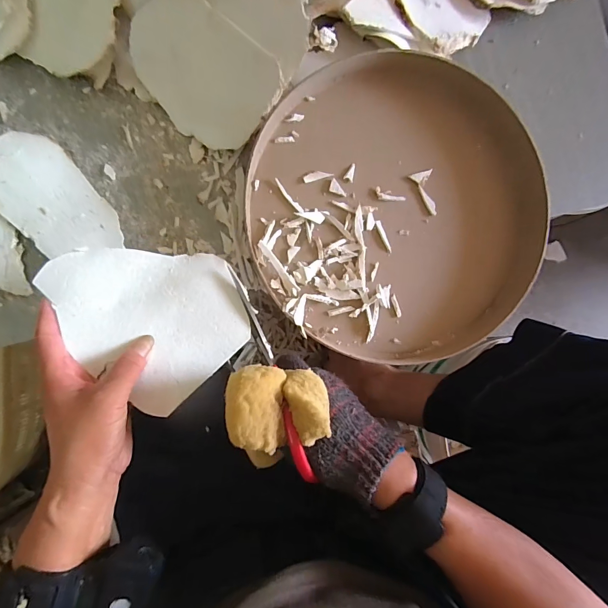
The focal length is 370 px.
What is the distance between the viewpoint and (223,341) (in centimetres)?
31.7

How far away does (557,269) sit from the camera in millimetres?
948

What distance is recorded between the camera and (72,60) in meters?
0.354

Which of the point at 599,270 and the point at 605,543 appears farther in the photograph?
the point at 599,270

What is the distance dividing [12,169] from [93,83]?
0.389 ft

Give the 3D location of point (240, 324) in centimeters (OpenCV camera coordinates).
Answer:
(-5.6, 1.7, 32.0)

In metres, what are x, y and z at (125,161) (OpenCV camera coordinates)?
(-0.185, -0.147, 0.380)

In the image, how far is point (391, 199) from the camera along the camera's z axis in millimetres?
396

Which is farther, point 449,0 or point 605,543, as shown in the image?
point 449,0

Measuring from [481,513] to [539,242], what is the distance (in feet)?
0.887

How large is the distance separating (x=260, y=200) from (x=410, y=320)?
0.205 meters

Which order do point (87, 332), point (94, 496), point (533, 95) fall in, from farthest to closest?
point (533, 95)
point (87, 332)
point (94, 496)

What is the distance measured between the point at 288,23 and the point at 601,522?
496 millimetres

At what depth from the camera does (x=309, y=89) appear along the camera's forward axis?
1.232 ft

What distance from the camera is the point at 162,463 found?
0.413m

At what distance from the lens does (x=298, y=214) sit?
1.241 ft

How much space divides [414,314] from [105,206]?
0.342 m

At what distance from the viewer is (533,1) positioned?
0.385 m

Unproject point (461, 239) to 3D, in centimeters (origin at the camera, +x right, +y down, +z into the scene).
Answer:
(17.5, -7.2, 40.7)

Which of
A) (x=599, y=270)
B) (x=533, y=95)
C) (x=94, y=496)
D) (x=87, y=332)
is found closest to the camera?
(x=94, y=496)

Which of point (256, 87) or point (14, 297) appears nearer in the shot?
point (256, 87)

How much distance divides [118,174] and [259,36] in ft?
0.629

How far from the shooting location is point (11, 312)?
367mm
